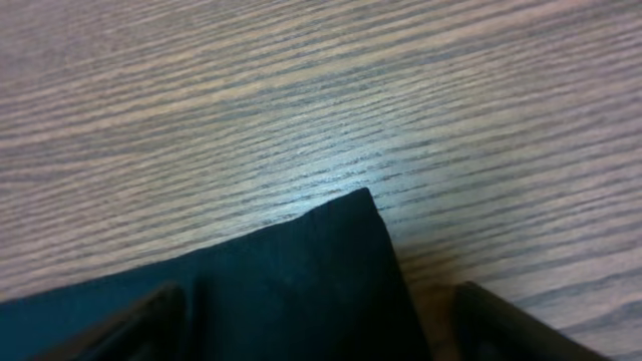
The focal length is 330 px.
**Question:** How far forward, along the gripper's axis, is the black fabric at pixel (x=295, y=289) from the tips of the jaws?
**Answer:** Roughly 0.8 centimetres.

